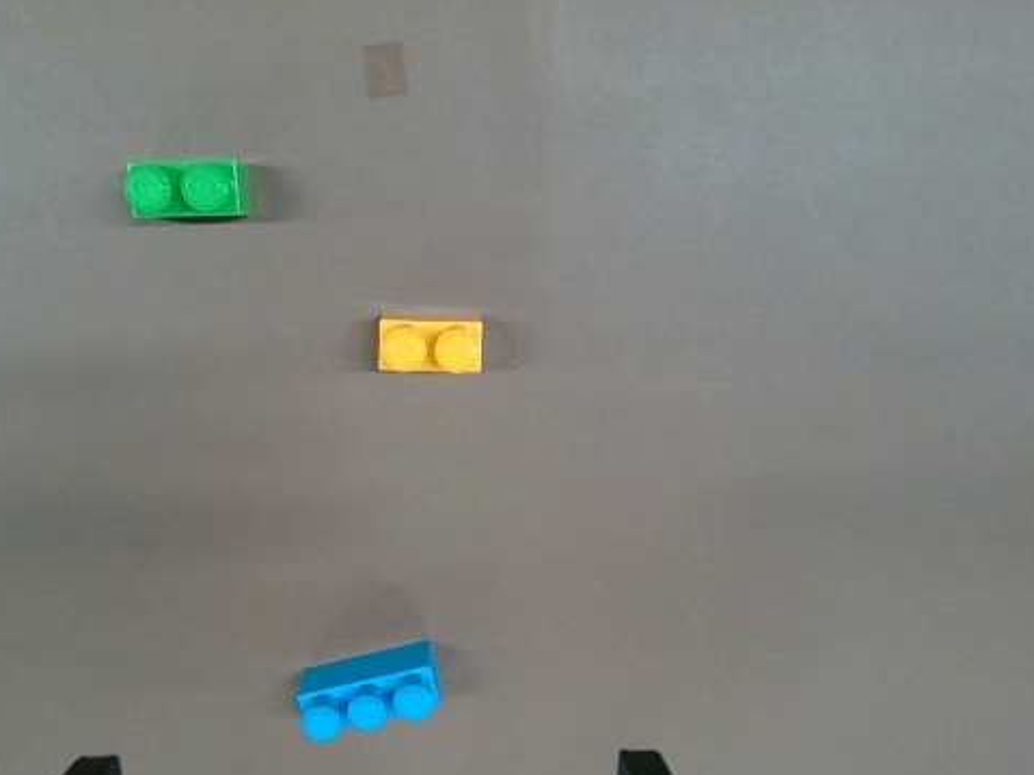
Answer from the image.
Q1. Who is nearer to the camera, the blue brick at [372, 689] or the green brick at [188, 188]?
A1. the green brick

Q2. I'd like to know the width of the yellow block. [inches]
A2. ~1.3 inches

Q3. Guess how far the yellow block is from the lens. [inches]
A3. ~19.9 inches

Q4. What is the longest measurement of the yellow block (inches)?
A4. ~2.5 inches

